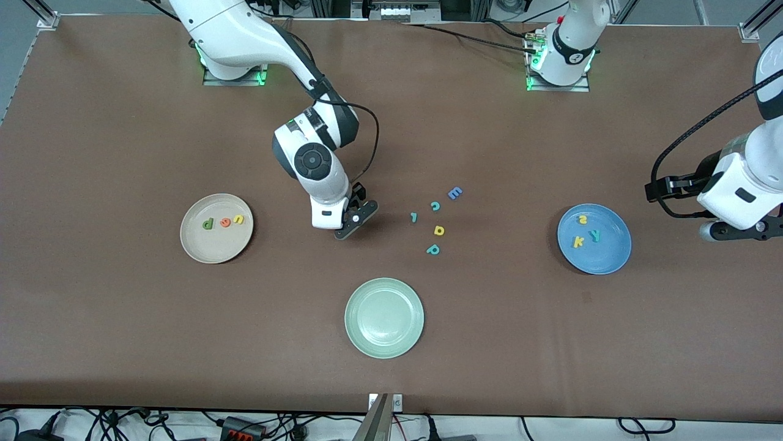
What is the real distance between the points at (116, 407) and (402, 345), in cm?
70.5
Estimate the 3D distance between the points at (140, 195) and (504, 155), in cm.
106.2
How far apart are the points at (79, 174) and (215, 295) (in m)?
0.567
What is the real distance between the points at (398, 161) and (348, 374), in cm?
60.4
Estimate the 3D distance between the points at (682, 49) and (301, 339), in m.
1.491
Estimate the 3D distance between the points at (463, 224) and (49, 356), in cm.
111.4
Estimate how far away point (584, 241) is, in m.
1.090
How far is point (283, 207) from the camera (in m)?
1.133
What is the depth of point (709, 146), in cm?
119.3
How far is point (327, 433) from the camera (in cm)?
94.9
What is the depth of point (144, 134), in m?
1.207
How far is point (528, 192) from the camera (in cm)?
114.3
